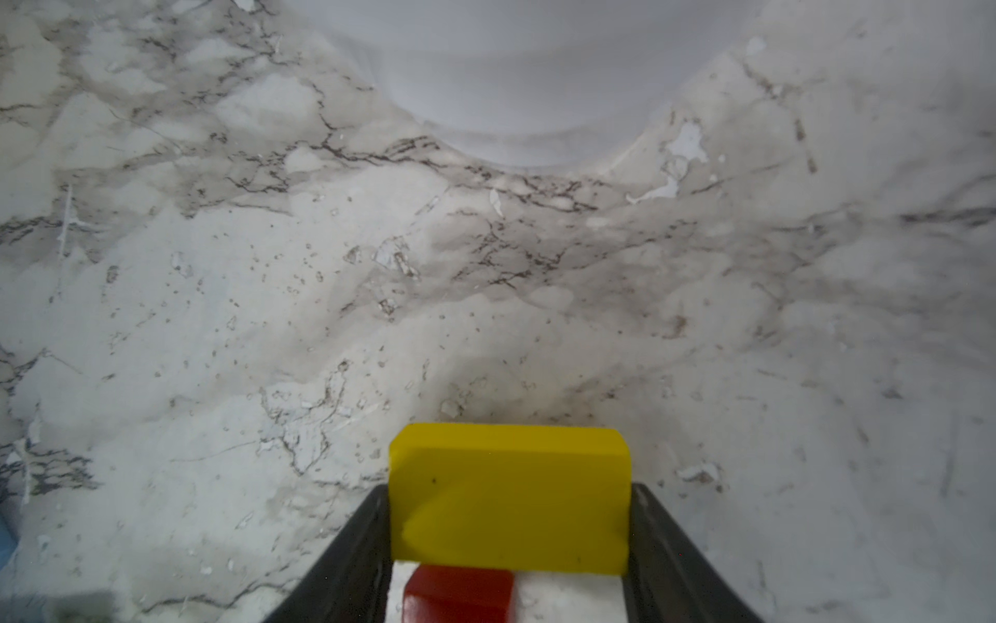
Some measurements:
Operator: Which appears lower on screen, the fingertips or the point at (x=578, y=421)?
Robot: the fingertips
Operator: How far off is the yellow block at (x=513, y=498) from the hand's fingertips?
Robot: 1.2 centimetres
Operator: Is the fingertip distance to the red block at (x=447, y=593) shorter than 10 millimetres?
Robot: no
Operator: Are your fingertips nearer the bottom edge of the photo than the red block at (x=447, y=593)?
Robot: no
